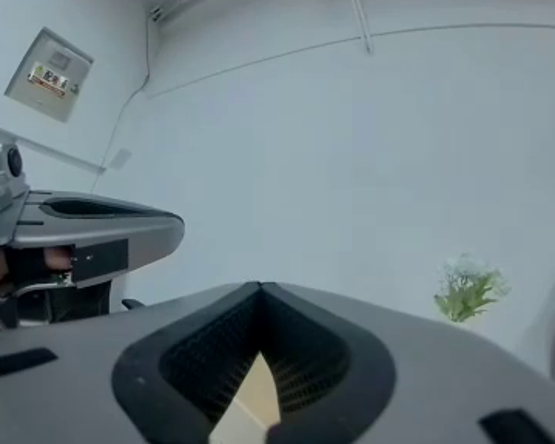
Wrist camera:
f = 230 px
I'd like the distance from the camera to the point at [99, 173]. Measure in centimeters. 138.2 cm.
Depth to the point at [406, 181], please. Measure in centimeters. 76.9 cm.
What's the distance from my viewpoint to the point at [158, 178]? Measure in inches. 49.7 in.
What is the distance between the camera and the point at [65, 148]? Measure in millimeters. 1122 mm.
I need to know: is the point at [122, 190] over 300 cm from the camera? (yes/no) No.
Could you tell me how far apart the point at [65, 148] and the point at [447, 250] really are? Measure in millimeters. 2062 mm.
